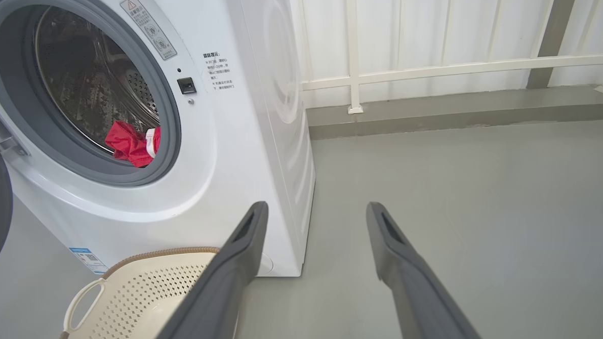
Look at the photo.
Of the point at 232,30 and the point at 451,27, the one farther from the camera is the point at 451,27.
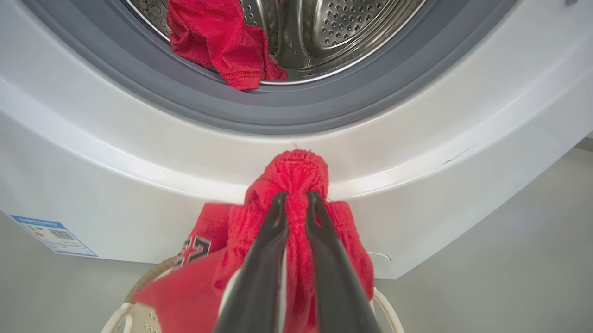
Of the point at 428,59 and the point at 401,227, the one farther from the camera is the point at 401,227.
